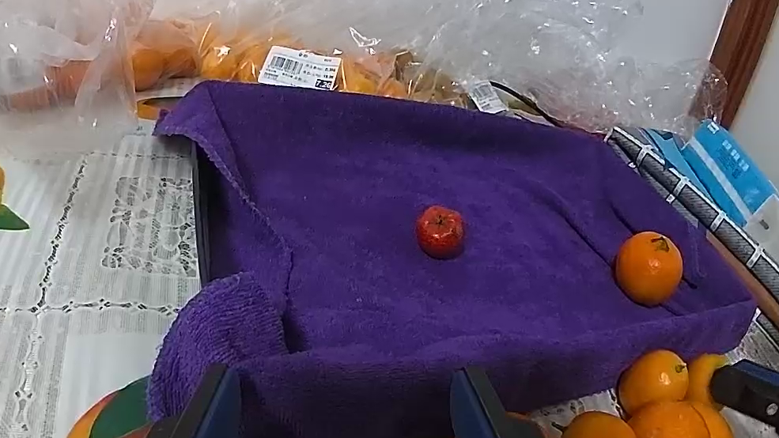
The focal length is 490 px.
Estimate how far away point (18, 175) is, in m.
0.220
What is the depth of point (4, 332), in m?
0.151
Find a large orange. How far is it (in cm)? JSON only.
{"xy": [671, 432], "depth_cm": 14.4}
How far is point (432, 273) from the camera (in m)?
0.230
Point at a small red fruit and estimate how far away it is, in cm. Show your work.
Position in the image: (439, 228)
Opposite edges: (440, 206), (440, 258)
Apparent size = 258 − 206 = 52 px
Actual size ≈ 2.6 cm
Distance = focal length × actual size / apparent size = 490 × 2.6 / 52 = 24.5 cm
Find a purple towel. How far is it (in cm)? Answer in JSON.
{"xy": [346, 332], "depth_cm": 18.2}
